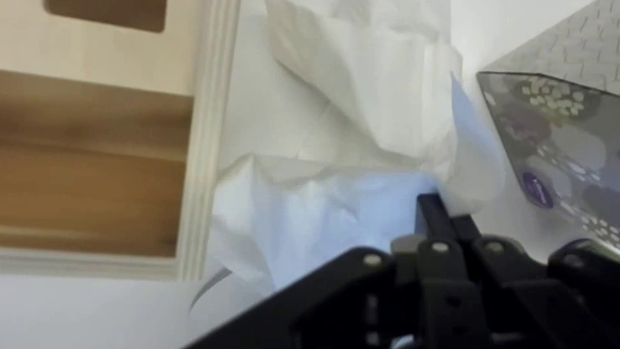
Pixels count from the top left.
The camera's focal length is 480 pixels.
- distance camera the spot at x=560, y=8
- Depth: 315 millimetres.
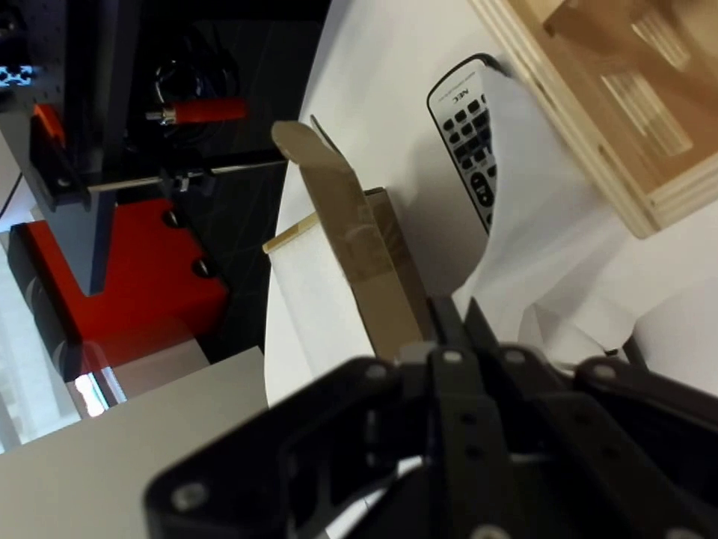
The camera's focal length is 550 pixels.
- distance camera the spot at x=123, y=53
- Depth: 364 millimetres.
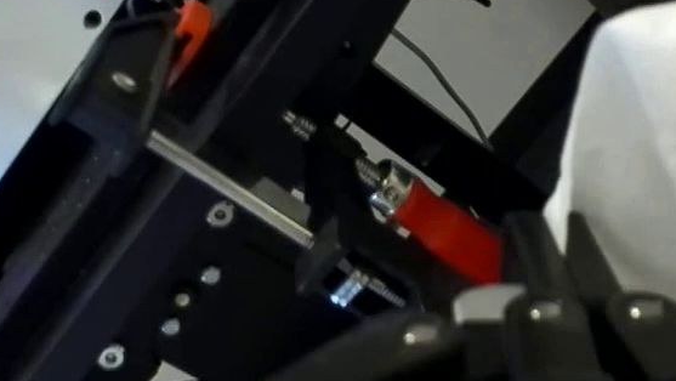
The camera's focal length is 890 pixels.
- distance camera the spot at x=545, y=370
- Depth: 105 millimetres.
